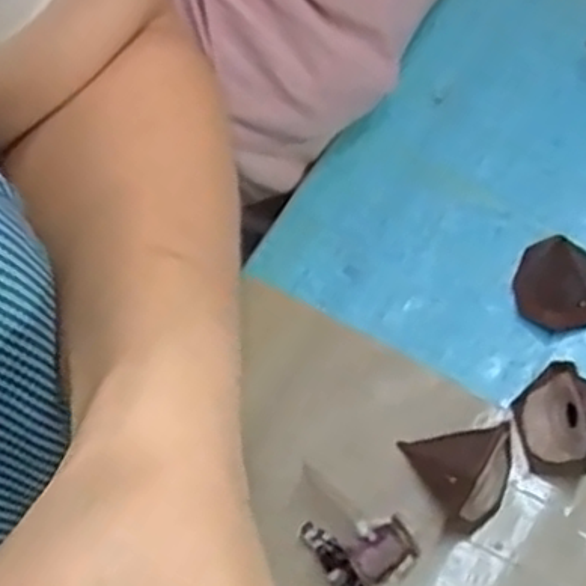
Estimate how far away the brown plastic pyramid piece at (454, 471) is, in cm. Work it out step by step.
Edge pixels: (397, 445), (510, 445)
Actual span ~ 6.7 cm
Apparent span = 510 - 397 = 113 px
Focal length ~ 920 px
Depth = focal length * actual span / apparent span = 920 * 6.7 / 113 = 54.5 cm
